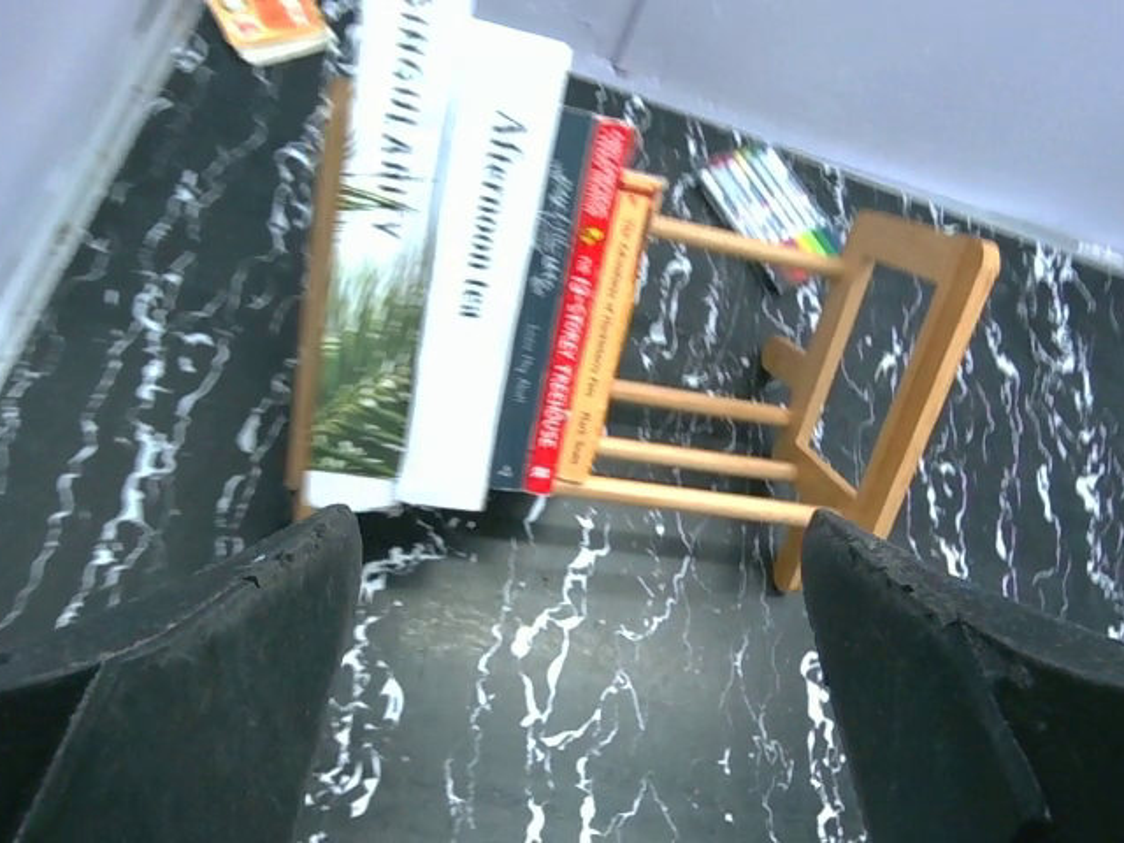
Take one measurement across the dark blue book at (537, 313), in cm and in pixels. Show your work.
Physical size: about 19.5 cm
Edges: (502, 488), (579, 110)
Size in pixels = sqrt((579 - 502)^2 + (488 - 110)^2) = 386 px
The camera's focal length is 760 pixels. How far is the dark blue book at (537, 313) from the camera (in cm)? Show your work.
Distance = focal length * physical size / size in pixels = 760 * 19.5 / 386 = 38.4 cm
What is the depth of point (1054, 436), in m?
0.720
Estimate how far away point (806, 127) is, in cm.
75.8
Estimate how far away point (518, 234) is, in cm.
34.0
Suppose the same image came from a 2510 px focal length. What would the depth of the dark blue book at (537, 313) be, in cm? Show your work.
Distance = focal length * physical size / size in pixels = 2510 * 19.5 / 386 = 126.8 cm
